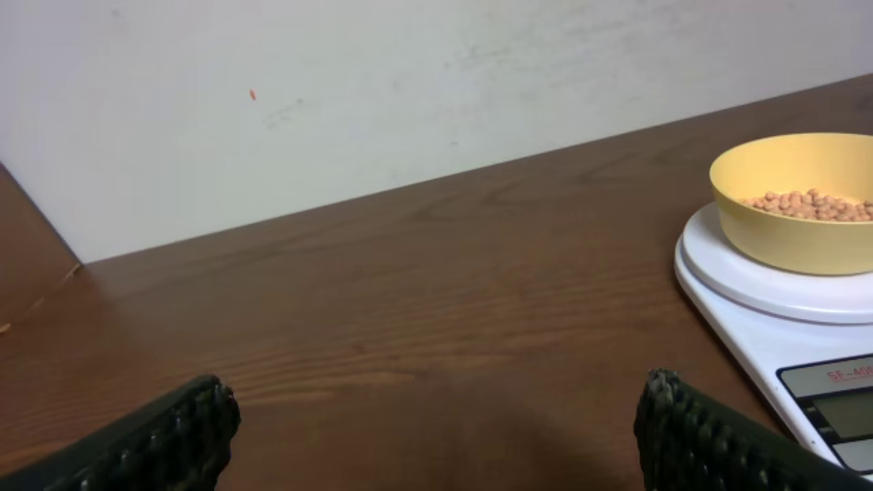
[request] Gripper needs to go left or right to reach the bowl seen at 798,199?
[reply] right
[request] Distance the end effector must still advance to draw even with the bowl seen at 798,199? A rough figure will do. Spell it out.
[reply] nine inches
